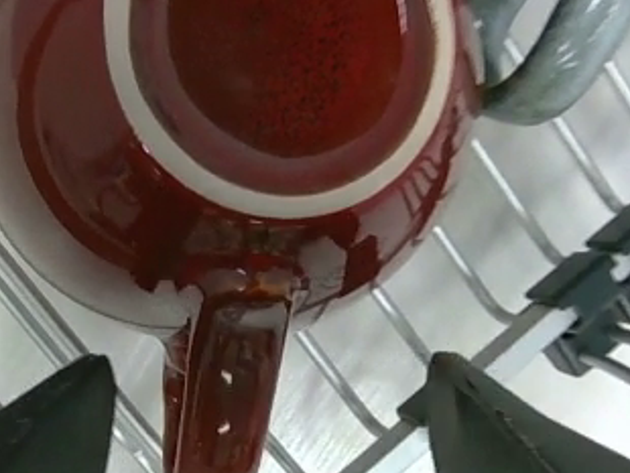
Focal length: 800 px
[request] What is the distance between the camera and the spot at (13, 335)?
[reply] Around 0.232 meters.
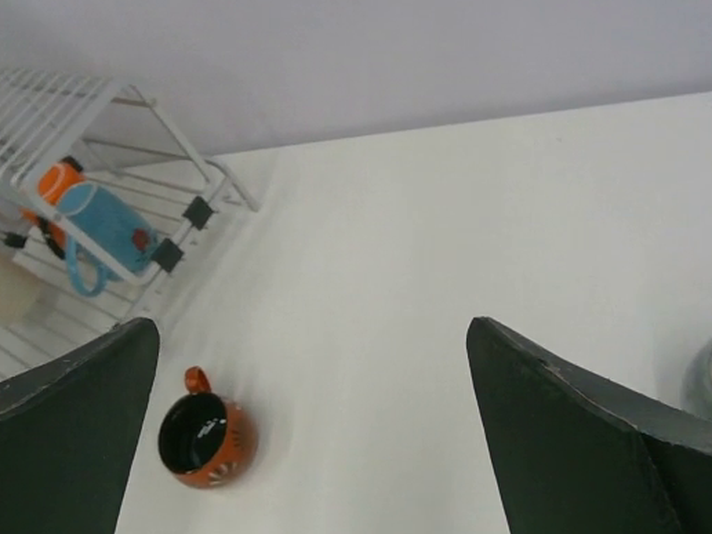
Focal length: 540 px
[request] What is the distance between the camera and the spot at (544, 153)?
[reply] Around 0.584 meters.
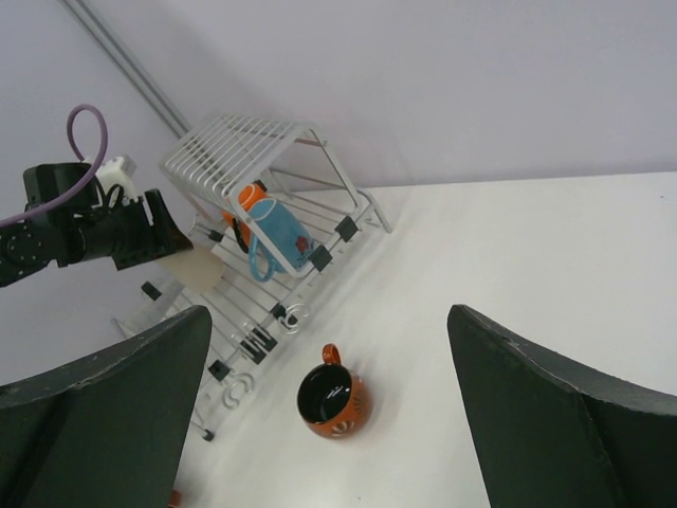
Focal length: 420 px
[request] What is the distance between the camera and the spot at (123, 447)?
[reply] Around 0.088 meters.
